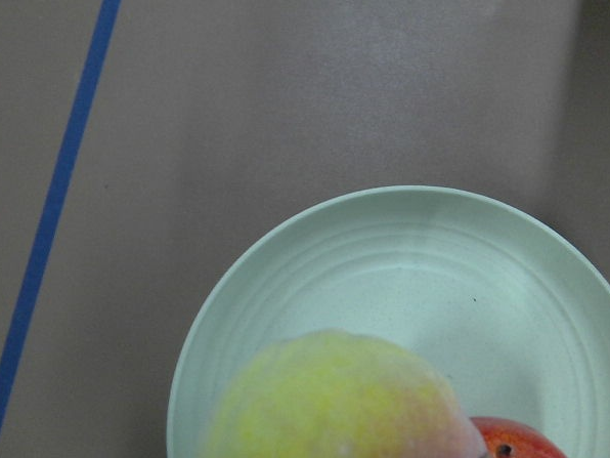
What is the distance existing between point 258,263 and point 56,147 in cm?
13.2

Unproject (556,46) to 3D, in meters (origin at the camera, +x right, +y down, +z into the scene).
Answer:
(0.138, -0.100, 0.261)

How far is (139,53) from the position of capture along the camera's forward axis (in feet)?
0.85

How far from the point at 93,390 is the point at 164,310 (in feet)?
0.18

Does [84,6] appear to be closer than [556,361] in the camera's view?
No

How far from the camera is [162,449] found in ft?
0.81

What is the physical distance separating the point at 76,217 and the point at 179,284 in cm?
6.7

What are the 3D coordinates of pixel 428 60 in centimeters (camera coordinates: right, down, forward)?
(6.8, -9.2, 26.0)

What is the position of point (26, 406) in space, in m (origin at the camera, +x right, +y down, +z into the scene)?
(-0.148, 0.094, 0.247)

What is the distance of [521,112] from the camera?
25.8cm

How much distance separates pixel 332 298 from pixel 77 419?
149 mm

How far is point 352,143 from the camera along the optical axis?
0.843ft

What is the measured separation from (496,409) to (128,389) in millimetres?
191

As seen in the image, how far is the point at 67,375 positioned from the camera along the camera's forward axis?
0.25 meters

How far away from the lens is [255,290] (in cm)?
23.3

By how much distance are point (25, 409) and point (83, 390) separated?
33 millimetres

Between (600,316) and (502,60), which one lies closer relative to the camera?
(600,316)

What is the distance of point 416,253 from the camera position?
9.67 inches

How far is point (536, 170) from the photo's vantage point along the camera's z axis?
256mm

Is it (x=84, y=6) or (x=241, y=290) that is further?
(x=84, y=6)

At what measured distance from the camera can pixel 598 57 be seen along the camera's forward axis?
26.1 centimetres
